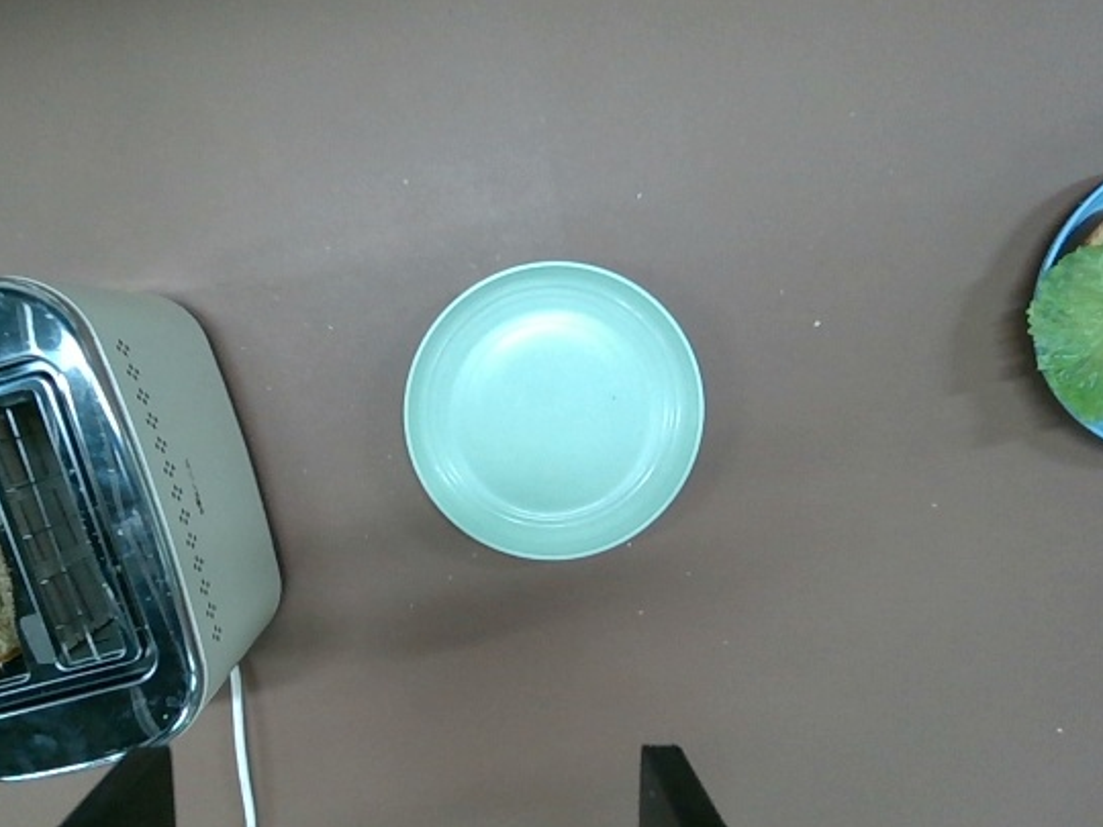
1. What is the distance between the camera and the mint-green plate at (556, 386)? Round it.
54 centimeters.
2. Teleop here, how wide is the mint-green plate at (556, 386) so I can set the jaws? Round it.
20 centimeters.
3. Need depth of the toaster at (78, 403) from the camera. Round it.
37 centimeters.
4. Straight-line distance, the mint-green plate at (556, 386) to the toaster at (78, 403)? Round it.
30 centimeters.
